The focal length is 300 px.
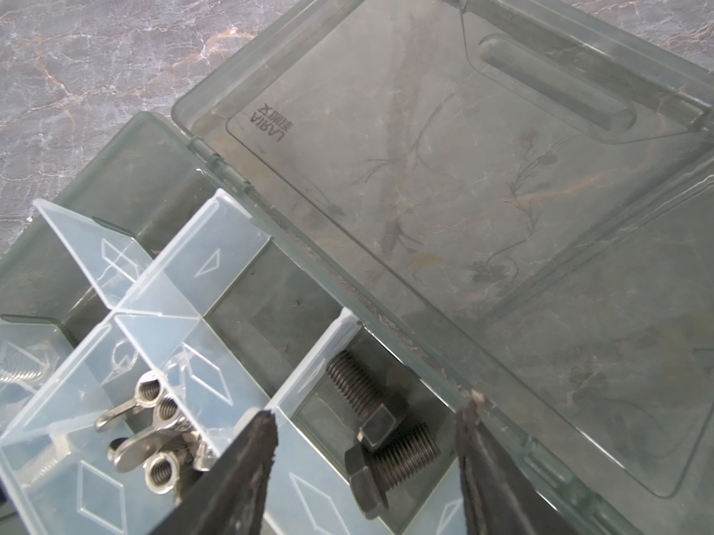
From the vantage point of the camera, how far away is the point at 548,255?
6.36 inches

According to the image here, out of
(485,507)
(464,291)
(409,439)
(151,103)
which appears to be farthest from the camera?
(151,103)

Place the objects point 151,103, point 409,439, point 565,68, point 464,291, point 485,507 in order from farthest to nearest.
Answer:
point 151,103 > point 565,68 > point 464,291 > point 409,439 > point 485,507

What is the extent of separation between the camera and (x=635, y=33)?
0.184 meters

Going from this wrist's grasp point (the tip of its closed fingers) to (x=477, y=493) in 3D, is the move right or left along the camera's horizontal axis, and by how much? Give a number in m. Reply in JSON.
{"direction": "right", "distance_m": 0.031}

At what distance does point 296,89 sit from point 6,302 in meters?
0.199

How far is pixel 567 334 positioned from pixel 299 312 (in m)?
0.139

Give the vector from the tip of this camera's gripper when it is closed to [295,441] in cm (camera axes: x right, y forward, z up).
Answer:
(-3.0, 5.1, -3.0)

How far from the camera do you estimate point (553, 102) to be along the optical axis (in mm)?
180

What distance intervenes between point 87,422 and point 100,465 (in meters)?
0.022

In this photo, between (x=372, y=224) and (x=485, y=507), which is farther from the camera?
(x=372, y=224)

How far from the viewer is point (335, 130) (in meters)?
0.194

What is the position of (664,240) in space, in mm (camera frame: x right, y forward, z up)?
(159, 155, 13)

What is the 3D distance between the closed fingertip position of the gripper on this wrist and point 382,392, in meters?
0.063

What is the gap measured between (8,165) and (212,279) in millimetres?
215

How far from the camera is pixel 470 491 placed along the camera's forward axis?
0.081 meters

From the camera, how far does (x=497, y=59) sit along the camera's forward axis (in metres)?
0.191

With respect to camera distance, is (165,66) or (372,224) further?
(165,66)

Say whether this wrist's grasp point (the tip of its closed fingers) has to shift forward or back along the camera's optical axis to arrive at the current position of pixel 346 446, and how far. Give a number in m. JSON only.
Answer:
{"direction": "forward", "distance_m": 0.059}

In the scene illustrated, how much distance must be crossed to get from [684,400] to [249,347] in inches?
8.40

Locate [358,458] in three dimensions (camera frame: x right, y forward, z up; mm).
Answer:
(1, 136, -79)

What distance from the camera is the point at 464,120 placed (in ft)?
0.606

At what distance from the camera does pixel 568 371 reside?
0.487 feet

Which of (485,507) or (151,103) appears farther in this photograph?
(151,103)

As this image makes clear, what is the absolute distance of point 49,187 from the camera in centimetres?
21.9

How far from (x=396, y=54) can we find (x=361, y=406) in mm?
205

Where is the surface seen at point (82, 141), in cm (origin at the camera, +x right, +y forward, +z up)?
(-20.6, 22.4, 8.8)
